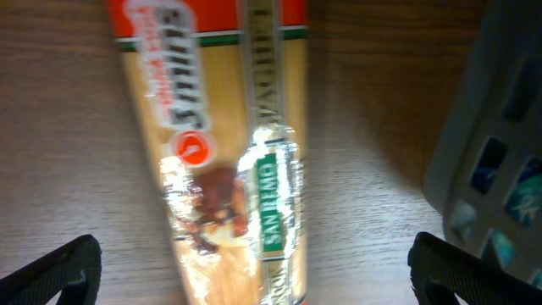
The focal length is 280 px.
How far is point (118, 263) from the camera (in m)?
0.20
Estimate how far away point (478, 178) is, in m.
0.13
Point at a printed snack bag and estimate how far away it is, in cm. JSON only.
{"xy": [213, 51], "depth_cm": 11.6}
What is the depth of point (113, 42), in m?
0.14
